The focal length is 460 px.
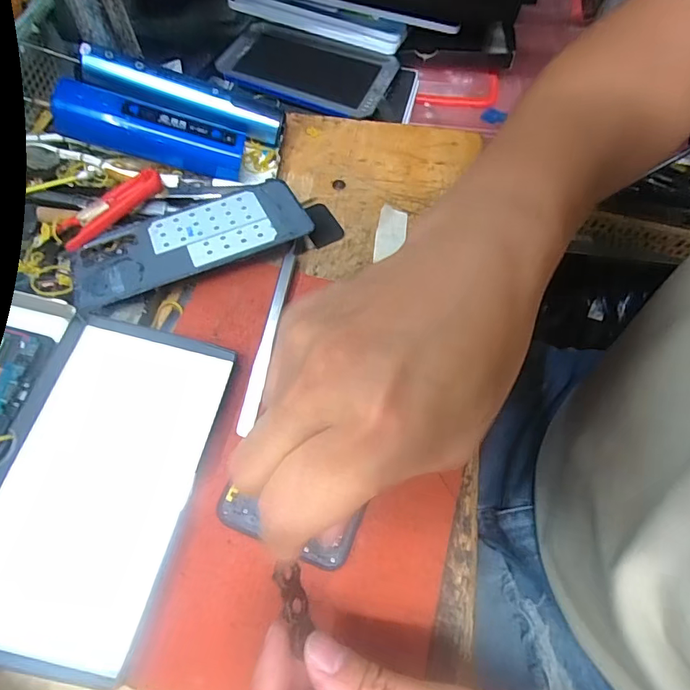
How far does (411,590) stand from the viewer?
0.24 metres

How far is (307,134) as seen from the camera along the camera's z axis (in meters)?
0.41

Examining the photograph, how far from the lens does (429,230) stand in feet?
0.62

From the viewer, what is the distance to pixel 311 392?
145 millimetres

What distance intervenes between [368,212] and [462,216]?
19.1cm

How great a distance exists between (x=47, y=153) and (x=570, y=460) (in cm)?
45.3

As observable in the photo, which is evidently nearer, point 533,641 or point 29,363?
point 29,363

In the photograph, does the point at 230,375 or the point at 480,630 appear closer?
the point at 230,375

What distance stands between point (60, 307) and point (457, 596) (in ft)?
0.94

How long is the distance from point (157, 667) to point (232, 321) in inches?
7.68

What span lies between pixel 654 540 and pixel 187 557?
251 millimetres

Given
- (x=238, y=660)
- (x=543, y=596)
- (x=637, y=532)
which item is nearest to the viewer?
(x=238, y=660)

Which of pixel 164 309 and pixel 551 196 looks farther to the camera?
pixel 164 309

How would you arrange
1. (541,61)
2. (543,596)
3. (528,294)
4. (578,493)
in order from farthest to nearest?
(541,61) > (543,596) > (578,493) > (528,294)

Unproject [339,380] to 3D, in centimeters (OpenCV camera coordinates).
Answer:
(-0.2, 1.1, 14.2)

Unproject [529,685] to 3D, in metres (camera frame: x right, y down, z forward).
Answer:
(0.128, 0.236, 0.318)

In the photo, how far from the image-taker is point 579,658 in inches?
13.24

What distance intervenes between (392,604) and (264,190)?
0.941ft

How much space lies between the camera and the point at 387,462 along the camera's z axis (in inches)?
5.28

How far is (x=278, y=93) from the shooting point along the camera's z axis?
44.6 cm

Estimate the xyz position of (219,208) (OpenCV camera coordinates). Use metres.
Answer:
(-0.093, -0.100, 0.339)

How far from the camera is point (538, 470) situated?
0.39 metres

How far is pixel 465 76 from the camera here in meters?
0.49
